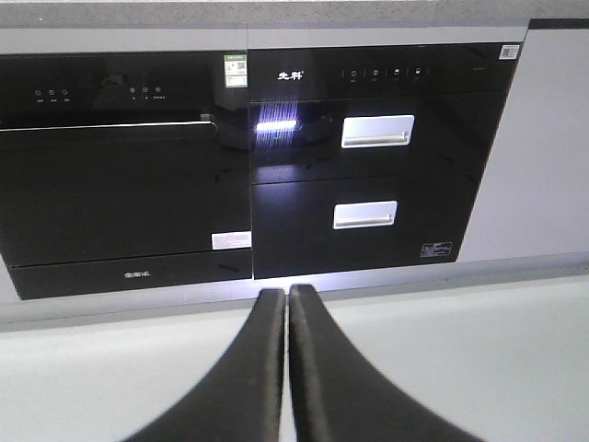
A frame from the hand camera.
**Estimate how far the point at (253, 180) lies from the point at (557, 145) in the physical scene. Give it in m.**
Roughly 0.76 m.

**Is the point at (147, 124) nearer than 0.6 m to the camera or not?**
No.

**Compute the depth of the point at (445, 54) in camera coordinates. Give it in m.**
Roughly 0.96 m.

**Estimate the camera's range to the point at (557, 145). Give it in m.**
Roughly 1.13 m.

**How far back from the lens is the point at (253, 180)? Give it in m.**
Roughly 1.06 m.

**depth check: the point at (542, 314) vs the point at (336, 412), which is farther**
The point at (542, 314).

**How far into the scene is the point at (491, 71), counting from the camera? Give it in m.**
Roughly 0.99 m.

